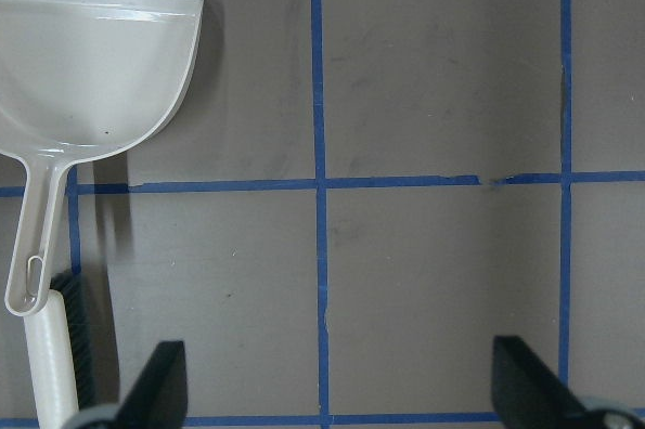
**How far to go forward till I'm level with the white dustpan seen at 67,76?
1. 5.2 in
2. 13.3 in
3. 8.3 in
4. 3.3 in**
2.

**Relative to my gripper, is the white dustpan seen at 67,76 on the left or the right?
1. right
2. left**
2.

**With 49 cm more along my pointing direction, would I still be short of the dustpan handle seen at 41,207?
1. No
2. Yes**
1.

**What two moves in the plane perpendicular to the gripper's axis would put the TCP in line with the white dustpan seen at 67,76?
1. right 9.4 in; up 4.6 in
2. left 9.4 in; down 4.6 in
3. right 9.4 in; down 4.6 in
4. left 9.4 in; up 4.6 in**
4.

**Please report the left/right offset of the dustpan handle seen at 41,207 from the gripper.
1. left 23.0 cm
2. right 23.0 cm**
1.

